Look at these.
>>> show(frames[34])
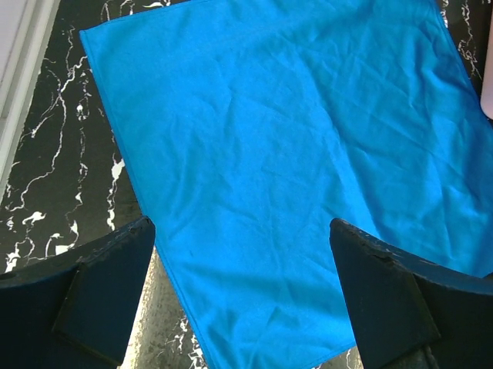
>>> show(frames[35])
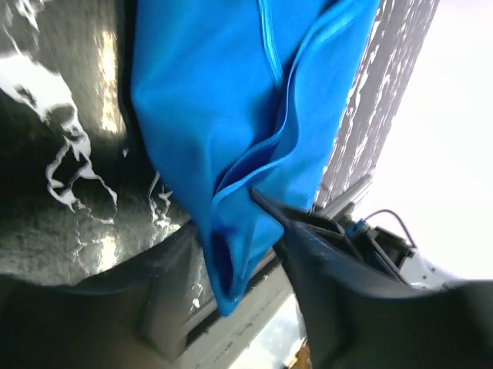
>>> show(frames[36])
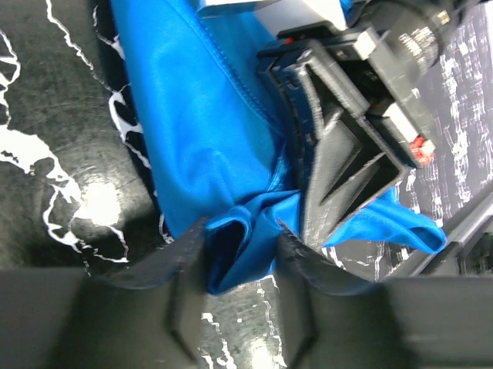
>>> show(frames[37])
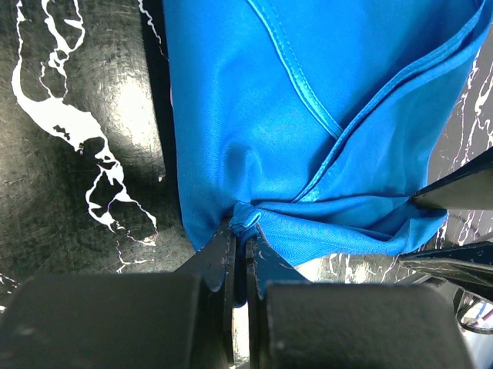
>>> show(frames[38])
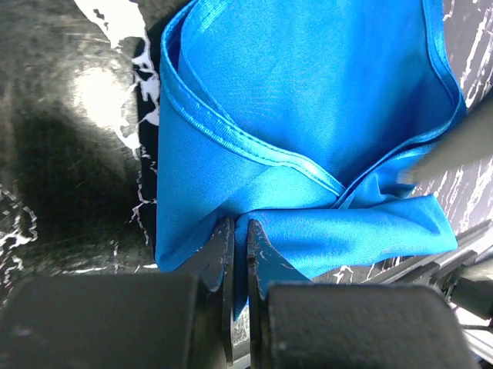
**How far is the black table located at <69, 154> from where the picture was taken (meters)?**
0.100

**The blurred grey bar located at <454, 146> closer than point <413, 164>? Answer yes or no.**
yes

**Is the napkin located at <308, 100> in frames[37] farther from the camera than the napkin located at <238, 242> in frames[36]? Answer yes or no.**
yes

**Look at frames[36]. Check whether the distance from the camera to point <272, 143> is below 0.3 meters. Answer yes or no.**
yes

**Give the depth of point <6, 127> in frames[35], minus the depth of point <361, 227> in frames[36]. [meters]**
-0.125

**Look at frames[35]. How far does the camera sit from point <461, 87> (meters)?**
0.680

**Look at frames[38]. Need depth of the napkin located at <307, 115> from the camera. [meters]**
0.167

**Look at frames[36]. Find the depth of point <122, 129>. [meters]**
0.146

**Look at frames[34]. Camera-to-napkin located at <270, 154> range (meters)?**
0.371

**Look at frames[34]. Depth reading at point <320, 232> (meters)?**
0.367

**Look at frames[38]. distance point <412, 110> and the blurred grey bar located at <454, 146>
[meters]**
0.059

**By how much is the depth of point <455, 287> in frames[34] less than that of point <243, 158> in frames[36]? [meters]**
0.106

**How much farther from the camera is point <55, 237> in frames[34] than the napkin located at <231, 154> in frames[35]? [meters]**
0.140

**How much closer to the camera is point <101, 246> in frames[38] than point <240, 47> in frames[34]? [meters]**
0.267

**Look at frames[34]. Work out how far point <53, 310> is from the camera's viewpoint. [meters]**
0.070

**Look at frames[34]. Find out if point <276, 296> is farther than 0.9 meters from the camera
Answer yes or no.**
no

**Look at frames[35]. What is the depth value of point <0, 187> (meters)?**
0.096

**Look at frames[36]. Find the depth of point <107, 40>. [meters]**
0.143

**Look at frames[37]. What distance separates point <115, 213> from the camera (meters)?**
0.133

